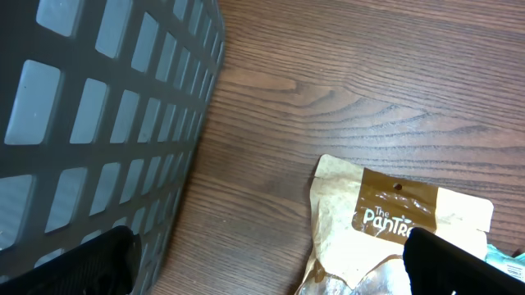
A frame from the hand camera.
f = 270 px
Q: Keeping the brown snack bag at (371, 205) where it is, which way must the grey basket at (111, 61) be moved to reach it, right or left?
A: right
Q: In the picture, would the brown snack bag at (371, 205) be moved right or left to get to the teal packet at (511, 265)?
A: right
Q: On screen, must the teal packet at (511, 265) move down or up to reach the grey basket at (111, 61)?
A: up
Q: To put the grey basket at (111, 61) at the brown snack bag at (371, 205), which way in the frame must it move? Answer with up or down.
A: down
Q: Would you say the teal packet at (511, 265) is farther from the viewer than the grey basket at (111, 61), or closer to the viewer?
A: farther
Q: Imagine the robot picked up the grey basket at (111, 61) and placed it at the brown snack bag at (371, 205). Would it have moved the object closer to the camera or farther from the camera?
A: farther
